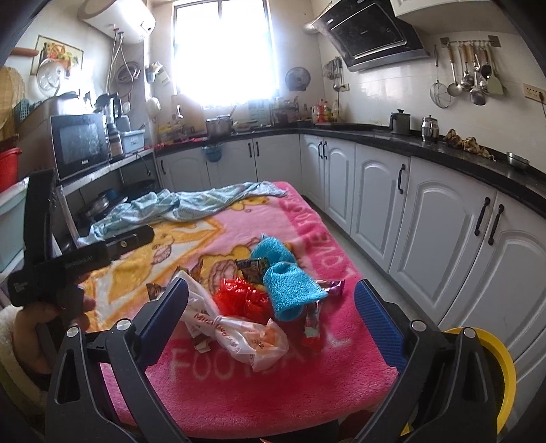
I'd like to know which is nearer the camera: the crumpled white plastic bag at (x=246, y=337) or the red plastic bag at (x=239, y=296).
crumpled white plastic bag
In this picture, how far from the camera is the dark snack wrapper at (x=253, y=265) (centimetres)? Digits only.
31.6
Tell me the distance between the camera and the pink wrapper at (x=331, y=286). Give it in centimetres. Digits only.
31.0
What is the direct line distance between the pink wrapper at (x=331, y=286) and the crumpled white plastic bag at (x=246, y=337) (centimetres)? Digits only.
16.2
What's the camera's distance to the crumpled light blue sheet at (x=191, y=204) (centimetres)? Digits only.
66.1
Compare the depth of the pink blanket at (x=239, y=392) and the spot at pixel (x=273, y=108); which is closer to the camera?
pink blanket at (x=239, y=392)
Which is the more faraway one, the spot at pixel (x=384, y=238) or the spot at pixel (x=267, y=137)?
spot at pixel (x=267, y=137)
